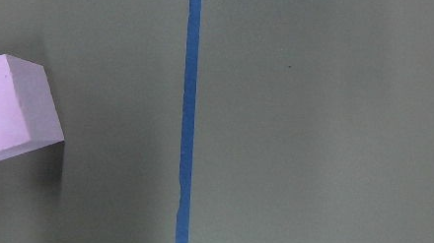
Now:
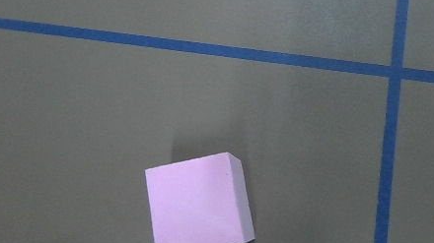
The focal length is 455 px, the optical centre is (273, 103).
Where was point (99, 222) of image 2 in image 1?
out of view
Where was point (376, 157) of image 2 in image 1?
[180, 50]
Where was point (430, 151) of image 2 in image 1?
[232, 40]
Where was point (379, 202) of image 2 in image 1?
[185, 92]
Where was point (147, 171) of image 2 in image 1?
out of view
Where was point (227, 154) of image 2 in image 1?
[5, 56]
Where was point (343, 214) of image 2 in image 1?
[151, 108]
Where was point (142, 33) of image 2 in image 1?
out of view
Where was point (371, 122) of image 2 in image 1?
[174, 16]
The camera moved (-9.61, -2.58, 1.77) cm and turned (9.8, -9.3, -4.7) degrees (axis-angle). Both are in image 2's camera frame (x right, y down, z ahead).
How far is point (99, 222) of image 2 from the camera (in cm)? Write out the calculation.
In image 1: out of view, so can't triangulate
Depth: about 37.2 cm
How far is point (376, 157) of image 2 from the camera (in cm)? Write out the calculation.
In image 1: (180, 50)
Lens distortion: small
Without the rotation = (180, 50) rotated by (-9.8, 9.3, 4.7) degrees = (257, 124)
Parallax in x = 257 - 376 = -119 px
Pixels from centre = 257 - 273 = -16 px
Depth = (focal length * move right - pixels from centre * move ahead) / parallax = (455 * (-9.61) - (-16) * 1.77) / (-119) = (-4372.55 - (-28.32)) / (-119) = -4344.23 / (-119) = 36.5 cm
